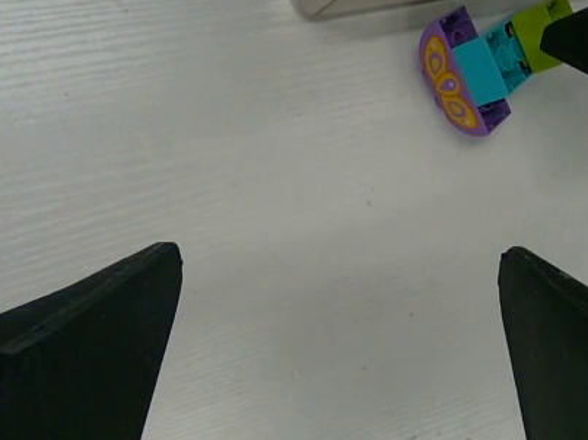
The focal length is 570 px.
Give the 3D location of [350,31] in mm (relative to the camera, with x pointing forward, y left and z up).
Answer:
(291, -30, 98)

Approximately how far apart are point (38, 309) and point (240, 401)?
21.6cm

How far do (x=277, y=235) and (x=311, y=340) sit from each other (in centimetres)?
6.0

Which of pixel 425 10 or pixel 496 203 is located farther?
pixel 496 203

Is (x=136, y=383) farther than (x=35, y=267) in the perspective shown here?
No

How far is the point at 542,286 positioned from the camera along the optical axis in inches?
4.37

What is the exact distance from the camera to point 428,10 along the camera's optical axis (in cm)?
29.7

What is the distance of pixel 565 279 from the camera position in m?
0.112

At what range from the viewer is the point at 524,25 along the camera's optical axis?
267 millimetres

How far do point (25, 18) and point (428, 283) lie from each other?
238 mm

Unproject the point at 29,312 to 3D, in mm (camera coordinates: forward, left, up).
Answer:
(102, 44, -16)

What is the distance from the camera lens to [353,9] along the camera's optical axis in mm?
286

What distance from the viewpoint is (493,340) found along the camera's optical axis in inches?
12.96

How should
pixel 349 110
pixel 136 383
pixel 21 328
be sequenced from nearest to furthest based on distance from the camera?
pixel 21 328, pixel 136 383, pixel 349 110

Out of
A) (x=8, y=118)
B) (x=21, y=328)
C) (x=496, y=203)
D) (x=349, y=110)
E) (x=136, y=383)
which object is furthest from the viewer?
(x=496, y=203)

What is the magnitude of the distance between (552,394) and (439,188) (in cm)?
21.5

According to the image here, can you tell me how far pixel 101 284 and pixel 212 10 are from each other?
0.198 metres

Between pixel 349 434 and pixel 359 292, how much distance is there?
0.080 meters

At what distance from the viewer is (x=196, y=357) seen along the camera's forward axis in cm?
29.7

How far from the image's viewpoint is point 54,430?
0.094m

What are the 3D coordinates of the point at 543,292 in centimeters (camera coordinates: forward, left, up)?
(11.0, -5.0, -1.4)

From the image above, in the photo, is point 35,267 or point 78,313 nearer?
point 78,313

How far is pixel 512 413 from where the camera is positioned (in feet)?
1.110
